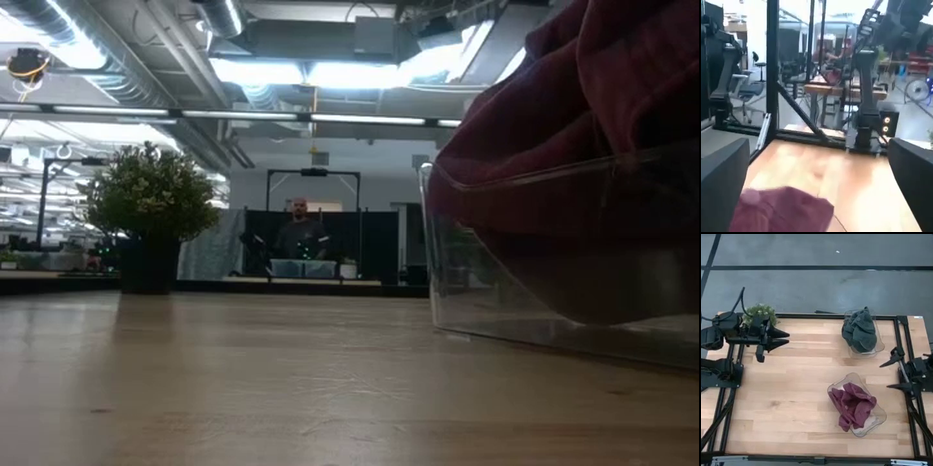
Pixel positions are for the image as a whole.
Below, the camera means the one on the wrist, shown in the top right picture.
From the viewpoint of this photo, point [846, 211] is 47.7 centimetres away.
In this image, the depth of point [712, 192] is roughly 7.1 centimetres.
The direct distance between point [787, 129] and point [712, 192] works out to 77.3 centimetres.
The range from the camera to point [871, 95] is 74.6 centimetres.
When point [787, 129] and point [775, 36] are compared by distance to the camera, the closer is point [775, 36].
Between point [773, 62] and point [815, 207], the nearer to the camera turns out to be point [815, 207].
